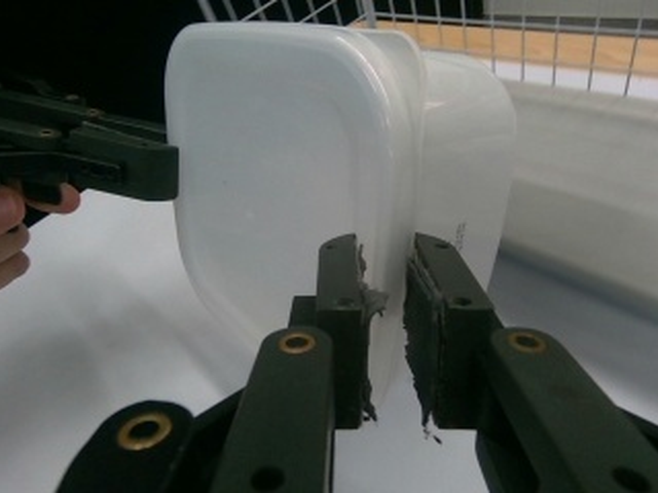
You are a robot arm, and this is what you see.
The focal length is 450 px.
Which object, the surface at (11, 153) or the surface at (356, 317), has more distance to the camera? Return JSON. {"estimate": "surface at (11, 153)"}
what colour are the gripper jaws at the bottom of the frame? They're a very dark green, close to black.
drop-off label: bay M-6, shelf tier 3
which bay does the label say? The label says bay M-6.
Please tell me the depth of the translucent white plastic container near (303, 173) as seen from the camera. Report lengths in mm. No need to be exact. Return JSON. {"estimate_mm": 149}
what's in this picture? A white plastic tub on its side between two dark grippers, with a wire grid in the background.
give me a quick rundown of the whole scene A white plastic container with rounded corners is tipped on its side over a pale surface, with the near gripper's worn jaws at its edge. Another dark gripper touches it from the left, with part of a hand visible beside it. Behind are a white wire grid and a strip of light wood colour.
